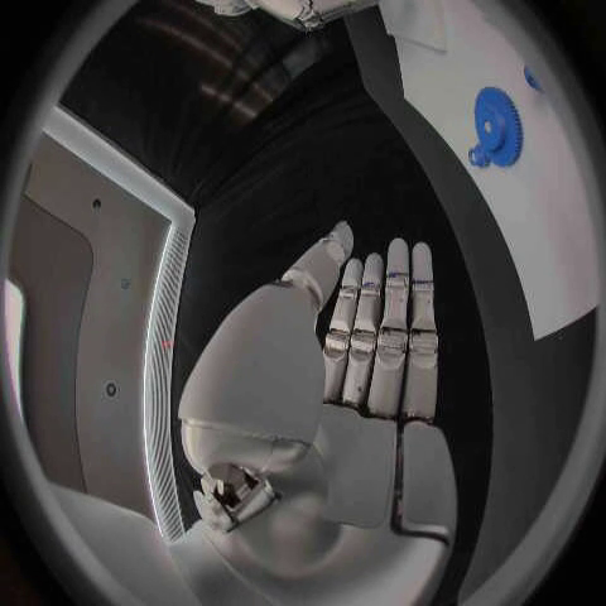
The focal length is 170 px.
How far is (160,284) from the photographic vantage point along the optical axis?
1227mm

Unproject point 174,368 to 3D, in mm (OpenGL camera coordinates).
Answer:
(-1212, -489, -1269)

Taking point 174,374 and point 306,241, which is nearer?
point 306,241

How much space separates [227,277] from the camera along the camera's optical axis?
3.061 ft

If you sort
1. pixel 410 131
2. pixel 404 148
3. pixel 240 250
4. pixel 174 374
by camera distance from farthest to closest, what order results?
1. pixel 174 374
2. pixel 240 250
3. pixel 404 148
4. pixel 410 131

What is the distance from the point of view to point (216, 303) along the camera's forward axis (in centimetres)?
97.2

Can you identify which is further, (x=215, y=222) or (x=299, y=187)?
(x=215, y=222)

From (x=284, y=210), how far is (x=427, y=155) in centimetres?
63.2

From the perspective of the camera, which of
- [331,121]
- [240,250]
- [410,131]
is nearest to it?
[410,131]

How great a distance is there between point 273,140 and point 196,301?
1.067m

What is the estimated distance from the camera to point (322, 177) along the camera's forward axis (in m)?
0.649

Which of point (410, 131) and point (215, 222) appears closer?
point (410, 131)

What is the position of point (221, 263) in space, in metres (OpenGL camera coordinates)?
(-0.534, 0.199, -1.002)

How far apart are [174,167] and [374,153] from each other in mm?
1579

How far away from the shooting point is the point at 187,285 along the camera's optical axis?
1304 millimetres

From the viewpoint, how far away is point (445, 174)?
18.6 cm

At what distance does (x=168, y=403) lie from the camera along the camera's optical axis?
3.820ft

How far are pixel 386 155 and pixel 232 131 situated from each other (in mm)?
983

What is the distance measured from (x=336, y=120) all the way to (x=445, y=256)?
703 mm

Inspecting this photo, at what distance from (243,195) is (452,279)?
1.138 m

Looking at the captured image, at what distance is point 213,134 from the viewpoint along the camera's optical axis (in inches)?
33.92

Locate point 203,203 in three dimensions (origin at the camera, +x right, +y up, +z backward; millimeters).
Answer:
(-1009, 784, -1417)

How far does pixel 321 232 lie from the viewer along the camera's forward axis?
0.623 meters
